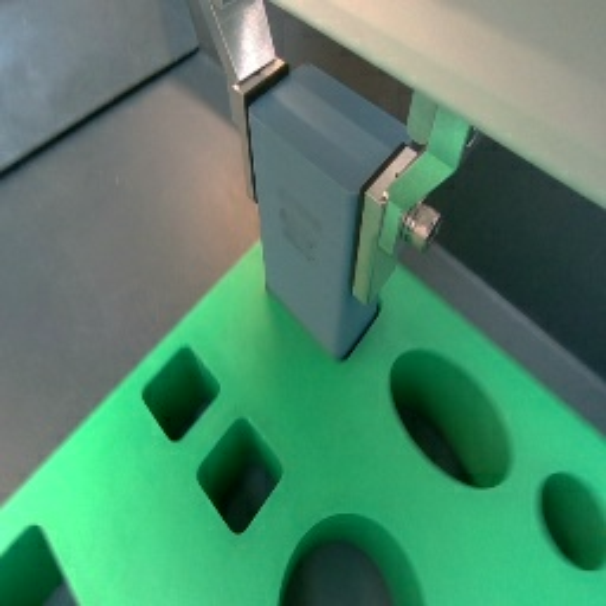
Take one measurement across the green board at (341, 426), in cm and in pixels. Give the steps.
Actual size ≈ 21.3 cm
Edges: (84, 426), (585, 426)
Apparent size = 585 - 84 = 501 px
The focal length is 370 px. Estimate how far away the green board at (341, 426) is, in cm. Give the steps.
Depth = focal length · actual size / apparent size = 370 · 21.3 / 501 = 15.7 cm
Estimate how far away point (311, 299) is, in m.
0.16
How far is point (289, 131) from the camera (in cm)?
12.2
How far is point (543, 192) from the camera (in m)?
0.20
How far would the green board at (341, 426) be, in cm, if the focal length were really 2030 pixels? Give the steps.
Depth = focal length · actual size / apparent size = 2030 · 21.3 / 501 = 86.3 cm
